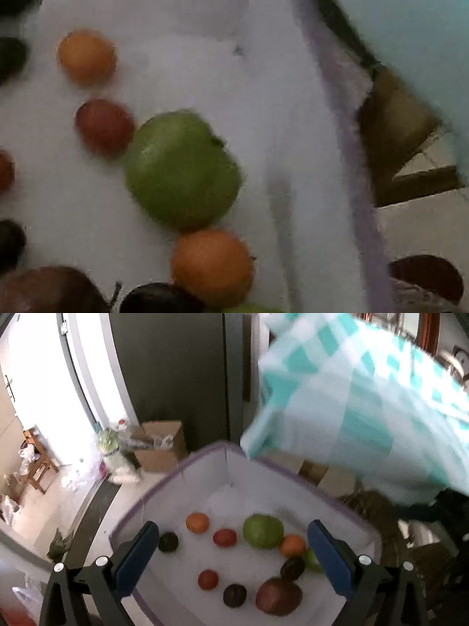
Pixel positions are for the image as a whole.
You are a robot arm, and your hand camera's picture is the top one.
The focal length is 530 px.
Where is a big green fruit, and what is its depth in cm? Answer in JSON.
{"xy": [181, 170], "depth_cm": 26.4}
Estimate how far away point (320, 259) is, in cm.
24.4
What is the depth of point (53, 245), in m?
0.291
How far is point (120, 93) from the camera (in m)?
0.347
